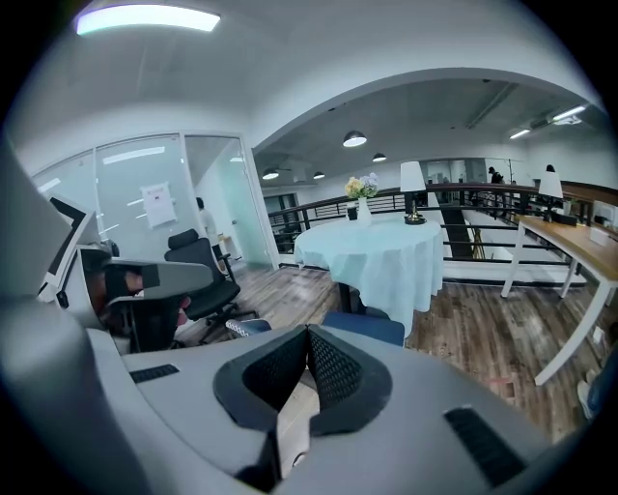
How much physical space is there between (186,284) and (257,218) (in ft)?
7.715

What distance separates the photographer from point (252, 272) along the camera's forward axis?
8.948 ft

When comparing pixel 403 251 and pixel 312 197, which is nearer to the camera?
pixel 403 251

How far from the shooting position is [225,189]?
246.2 centimetres

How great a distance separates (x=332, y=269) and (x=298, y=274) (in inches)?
64.50

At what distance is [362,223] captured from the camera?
95.5 centimetres

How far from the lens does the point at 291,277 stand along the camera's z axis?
2.158 meters

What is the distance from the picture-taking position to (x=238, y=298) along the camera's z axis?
189.1 cm

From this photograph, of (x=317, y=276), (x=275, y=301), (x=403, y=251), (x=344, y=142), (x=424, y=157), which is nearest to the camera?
(x=403, y=251)

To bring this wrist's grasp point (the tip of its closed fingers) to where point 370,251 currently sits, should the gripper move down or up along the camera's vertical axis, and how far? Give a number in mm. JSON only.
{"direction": "up", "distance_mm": 54}

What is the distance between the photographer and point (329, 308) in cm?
134.8

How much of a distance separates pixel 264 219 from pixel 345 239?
6.027 feet

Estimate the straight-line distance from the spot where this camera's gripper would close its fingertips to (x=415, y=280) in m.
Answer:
0.695

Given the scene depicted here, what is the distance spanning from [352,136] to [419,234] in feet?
9.725

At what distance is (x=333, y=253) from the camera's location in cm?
64.0

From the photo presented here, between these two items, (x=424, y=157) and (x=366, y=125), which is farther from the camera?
(x=424, y=157)

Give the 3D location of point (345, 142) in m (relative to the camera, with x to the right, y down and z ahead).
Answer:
(0.770, -2.356, 2.662)

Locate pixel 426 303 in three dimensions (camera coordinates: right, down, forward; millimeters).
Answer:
(612, 266, 622)

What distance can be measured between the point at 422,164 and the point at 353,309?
22.477 feet

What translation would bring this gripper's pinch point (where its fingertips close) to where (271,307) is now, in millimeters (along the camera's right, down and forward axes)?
(-417, 577, 1459)

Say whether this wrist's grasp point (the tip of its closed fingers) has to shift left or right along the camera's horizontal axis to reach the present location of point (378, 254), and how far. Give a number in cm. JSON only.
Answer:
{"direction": "right", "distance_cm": 28.4}

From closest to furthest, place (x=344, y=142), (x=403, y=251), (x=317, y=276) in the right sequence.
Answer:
(x=403, y=251)
(x=317, y=276)
(x=344, y=142)

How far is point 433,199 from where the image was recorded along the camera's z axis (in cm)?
407.6

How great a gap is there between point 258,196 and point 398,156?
569.2cm

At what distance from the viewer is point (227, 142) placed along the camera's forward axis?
70.53 inches

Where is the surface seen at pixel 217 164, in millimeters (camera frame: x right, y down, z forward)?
(-1729, -1650, 2250)

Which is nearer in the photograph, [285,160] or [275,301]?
[275,301]
